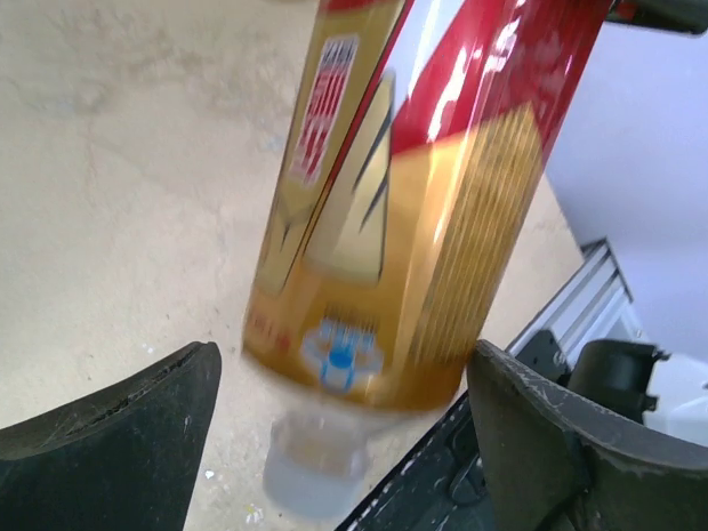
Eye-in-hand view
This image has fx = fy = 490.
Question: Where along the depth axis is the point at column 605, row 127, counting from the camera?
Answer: It's about 60.3 cm away.

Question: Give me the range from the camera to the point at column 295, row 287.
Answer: The camera is 12.3 cm from the point at column 295, row 287.

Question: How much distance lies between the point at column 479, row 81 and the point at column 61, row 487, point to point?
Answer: It's about 10.6 cm.

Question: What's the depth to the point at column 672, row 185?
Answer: That's 58.2 cm.

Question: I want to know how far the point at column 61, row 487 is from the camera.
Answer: The point at column 61, row 487 sits about 7.1 cm away.

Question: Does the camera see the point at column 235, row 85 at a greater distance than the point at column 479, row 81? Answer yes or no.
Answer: yes

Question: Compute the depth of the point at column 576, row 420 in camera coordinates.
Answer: The depth is 8.4 cm.

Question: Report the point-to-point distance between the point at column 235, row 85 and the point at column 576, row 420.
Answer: Roughly 38.4 cm.

